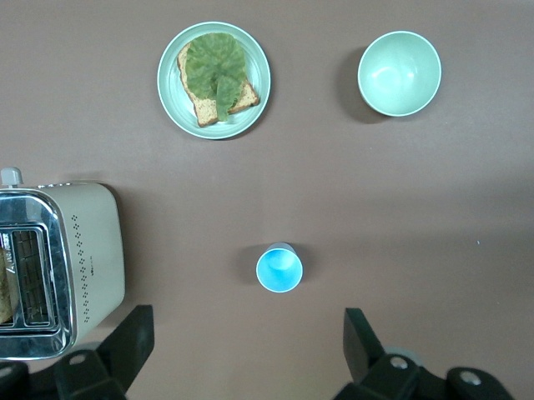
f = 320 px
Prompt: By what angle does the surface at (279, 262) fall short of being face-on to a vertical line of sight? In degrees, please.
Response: 6

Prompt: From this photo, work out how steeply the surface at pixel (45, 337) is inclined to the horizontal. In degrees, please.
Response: 3

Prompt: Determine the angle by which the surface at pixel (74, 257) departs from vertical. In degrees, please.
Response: 4

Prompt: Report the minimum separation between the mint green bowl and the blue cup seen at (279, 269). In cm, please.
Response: 27.5

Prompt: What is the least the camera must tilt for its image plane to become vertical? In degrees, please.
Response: 83

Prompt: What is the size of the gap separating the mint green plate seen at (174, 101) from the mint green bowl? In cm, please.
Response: 14.6

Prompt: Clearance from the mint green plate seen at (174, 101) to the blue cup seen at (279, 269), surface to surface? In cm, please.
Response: 20.2

